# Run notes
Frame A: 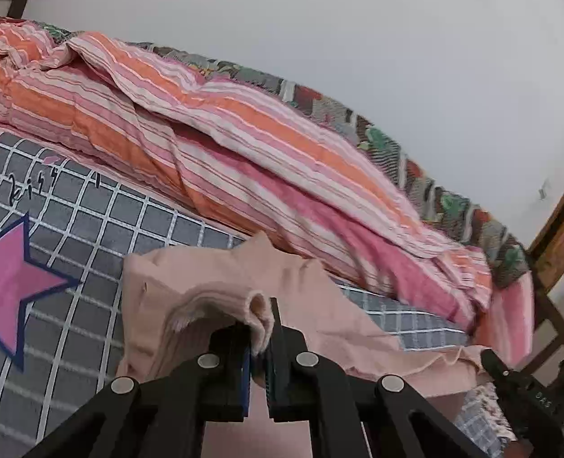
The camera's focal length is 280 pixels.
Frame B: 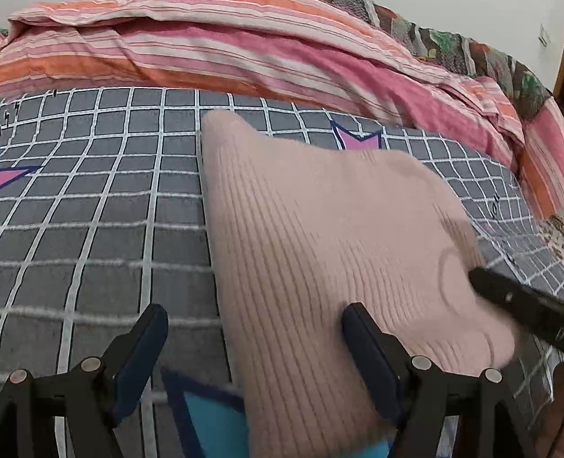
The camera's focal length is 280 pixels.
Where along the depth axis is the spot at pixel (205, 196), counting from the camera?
8.5 inches
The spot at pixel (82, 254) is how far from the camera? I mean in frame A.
9.8 inches
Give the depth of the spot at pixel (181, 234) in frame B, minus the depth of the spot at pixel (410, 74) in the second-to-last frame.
-13.8 inches
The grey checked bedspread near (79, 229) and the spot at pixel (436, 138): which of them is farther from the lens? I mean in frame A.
the spot at pixel (436, 138)
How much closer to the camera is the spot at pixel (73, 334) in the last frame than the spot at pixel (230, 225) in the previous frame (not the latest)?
11.8 inches
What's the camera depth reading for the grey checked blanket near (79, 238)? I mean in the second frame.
5.7 inches
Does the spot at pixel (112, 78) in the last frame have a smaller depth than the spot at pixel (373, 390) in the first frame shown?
nope
